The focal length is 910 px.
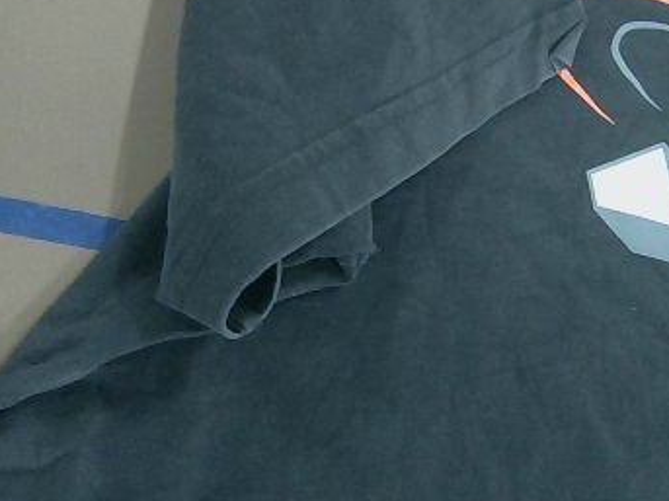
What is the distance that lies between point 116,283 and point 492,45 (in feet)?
0.472

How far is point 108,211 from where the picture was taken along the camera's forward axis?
0.272m

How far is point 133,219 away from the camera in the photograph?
10.67 inches

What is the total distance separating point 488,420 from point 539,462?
0.023 m

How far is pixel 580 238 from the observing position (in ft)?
1.038

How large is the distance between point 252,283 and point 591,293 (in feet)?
0.419

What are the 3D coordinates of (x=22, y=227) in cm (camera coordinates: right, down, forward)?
(-8.6, -0.7, 26.4)

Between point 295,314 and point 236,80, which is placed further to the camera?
point 295,314

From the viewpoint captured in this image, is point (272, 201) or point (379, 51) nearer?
point (272, 201)

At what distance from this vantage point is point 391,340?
29.1cm

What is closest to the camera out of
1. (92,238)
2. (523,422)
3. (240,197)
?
(240,197)

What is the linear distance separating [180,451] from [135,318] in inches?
1.61

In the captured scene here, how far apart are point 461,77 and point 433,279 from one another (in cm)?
6.8

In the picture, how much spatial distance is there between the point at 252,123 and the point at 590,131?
133mm

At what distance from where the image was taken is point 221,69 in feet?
0.868

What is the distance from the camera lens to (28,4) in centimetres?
27.0

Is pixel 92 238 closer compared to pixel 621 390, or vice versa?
pixel 92 238

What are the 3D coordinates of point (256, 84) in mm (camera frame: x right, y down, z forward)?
(-23, -48, 265)

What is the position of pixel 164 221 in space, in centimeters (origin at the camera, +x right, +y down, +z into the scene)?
(-4.9, -0.9, 27.3)

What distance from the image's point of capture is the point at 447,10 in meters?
0.294

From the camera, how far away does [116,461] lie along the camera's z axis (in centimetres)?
26.3

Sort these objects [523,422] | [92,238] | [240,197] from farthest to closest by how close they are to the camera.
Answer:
[523,422] → [92,238] → [240,197]

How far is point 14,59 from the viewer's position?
0.268 m
